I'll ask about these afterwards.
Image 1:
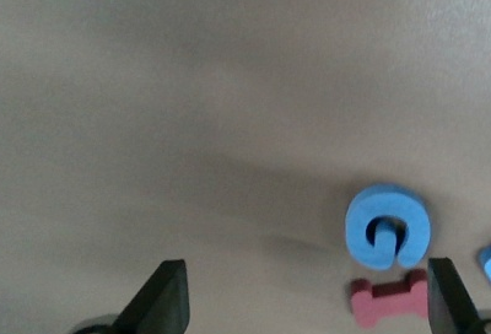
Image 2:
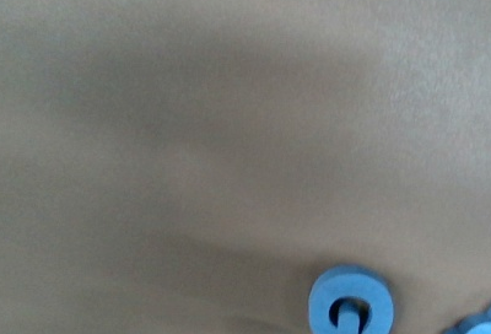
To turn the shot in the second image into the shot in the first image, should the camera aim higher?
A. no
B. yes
A. no
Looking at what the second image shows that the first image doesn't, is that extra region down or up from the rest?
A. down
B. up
B. up
